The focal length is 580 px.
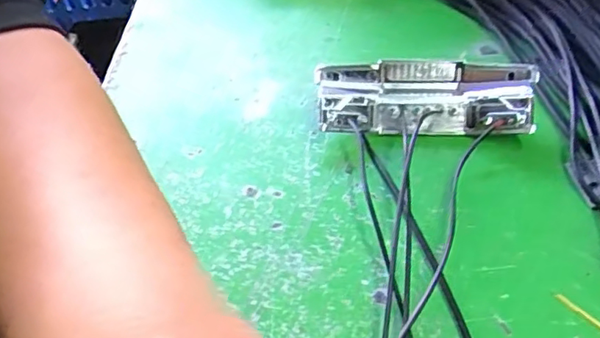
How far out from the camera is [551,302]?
0.210 meters

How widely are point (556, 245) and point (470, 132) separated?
66mm

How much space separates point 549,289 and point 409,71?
4.82 inches

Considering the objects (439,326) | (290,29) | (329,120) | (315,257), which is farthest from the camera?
(290,29)

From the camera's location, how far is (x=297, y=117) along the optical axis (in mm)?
293

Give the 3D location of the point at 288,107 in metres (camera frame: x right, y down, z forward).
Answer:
(-0.006, -0.032, 0.301)

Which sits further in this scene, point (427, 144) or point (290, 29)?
point (290, 29)

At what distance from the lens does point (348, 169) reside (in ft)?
0.868

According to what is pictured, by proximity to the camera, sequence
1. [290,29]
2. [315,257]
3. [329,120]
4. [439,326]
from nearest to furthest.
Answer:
1. [439,326]
2. [315,257]
3. [329,120]
4. [290,29]

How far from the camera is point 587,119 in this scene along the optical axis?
0.865ft

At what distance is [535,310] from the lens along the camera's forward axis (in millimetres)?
209

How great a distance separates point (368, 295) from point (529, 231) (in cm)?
7.2

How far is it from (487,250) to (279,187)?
91 millimetres

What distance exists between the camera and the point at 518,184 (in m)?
0.251

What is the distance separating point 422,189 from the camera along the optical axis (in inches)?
9.84

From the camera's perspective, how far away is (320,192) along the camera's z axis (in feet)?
0.842

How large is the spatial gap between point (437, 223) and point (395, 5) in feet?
0.598

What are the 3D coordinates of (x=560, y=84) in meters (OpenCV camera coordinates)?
(0.127, -0.041, 0.283)

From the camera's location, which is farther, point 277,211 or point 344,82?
point 344,82

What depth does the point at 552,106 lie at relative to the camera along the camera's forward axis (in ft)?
0.906

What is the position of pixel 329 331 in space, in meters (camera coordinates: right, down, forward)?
(0.010, 0.058, 0.210)

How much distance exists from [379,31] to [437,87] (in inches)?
3.49
